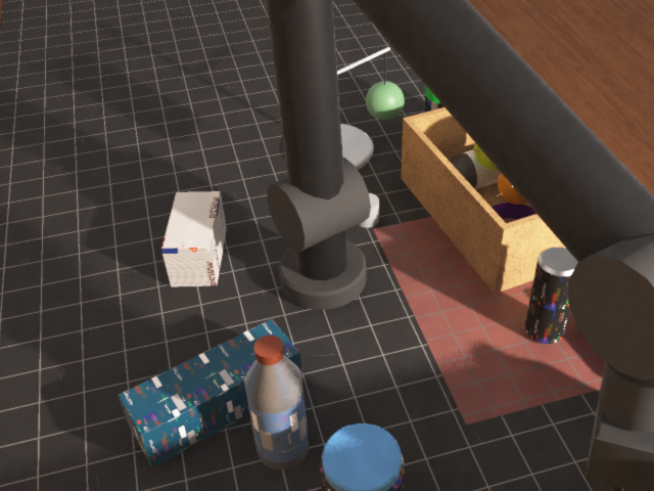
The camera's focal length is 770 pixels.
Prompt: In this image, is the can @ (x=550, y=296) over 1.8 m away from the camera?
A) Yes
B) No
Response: B

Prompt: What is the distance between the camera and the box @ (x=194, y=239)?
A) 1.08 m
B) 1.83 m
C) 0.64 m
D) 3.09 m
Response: A

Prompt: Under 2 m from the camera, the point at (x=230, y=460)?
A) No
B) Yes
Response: B

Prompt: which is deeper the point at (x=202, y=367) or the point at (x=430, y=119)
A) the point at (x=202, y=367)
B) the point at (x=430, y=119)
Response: B

